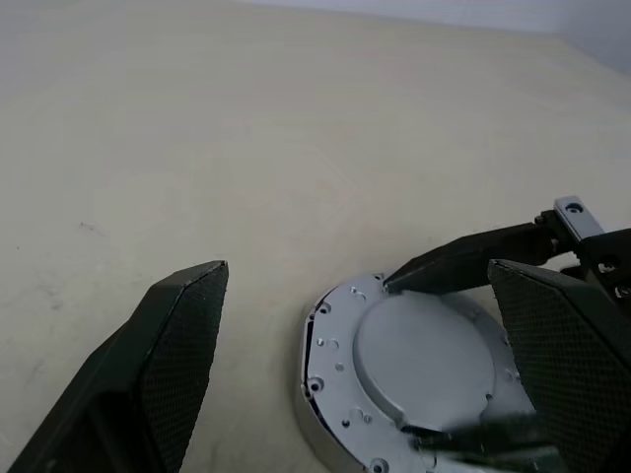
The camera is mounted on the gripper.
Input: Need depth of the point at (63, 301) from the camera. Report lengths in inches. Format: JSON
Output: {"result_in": 7.2}
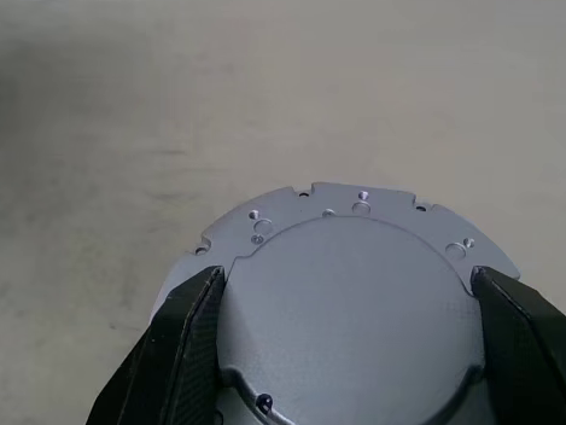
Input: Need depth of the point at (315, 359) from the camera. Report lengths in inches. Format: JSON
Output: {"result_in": 3.5}
